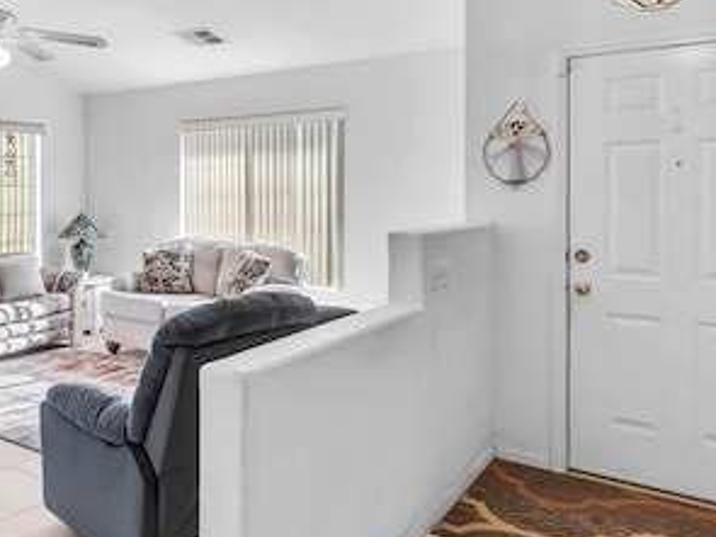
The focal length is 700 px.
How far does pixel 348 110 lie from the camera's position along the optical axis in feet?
19.7

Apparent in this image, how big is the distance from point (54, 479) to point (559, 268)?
2553mm

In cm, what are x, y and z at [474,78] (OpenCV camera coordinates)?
(61, -104, 381)

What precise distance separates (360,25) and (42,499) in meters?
3.77

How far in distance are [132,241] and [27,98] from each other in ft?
6.10

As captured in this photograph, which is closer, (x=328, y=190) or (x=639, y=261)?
(x=639, y=261)

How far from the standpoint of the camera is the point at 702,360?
3502 mm

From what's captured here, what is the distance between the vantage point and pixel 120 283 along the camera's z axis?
20.7 ft

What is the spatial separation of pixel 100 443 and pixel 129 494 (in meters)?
0.23

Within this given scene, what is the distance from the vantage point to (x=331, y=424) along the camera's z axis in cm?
231

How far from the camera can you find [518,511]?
3.36 meters

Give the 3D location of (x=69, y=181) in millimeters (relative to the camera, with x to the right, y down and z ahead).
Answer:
(-3214, -969, 7302)

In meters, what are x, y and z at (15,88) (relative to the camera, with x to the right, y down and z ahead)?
(-3.48, -1.82, 6.50)

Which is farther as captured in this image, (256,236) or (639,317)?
(256,236)

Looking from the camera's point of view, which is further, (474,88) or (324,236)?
(324,236)

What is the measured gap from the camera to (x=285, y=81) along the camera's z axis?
6.29 metres

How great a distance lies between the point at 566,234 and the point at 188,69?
4102mm

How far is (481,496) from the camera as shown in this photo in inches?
137

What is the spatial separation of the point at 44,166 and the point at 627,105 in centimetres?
579

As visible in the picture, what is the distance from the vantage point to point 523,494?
3536mm

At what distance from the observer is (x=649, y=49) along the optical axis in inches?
134
